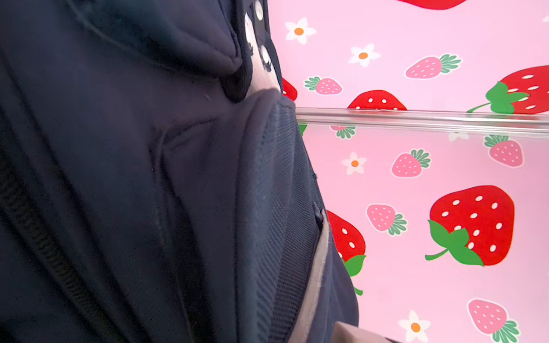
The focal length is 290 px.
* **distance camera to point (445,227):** 72 cm
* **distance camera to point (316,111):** 86 cm
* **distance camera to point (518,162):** 74 cm
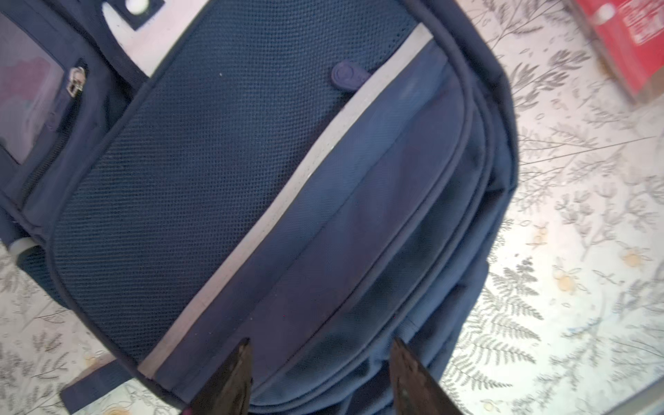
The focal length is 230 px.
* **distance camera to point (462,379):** 21 cm
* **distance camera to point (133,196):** 13 cm
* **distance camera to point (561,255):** 21 cm
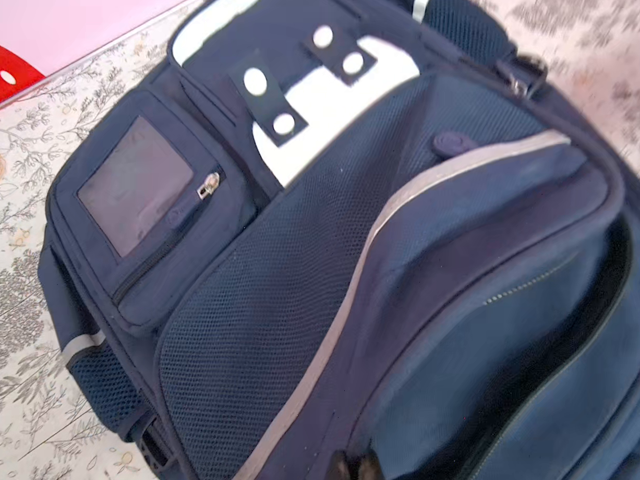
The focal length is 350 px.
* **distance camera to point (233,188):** 23 cm
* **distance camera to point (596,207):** 10 cm
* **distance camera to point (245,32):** 29 cm
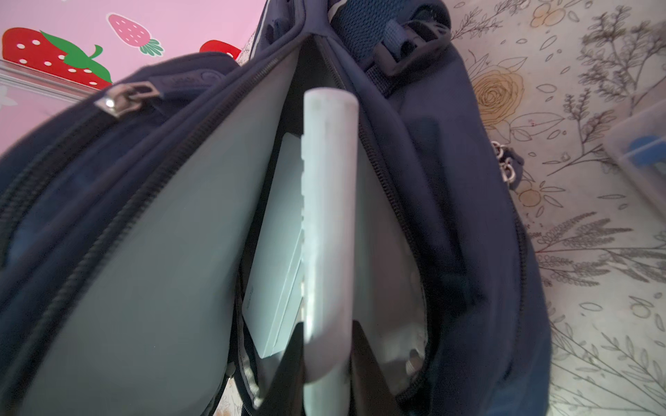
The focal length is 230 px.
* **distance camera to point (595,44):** 13 cm
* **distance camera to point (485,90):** 17 cm
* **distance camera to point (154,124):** 10 cm
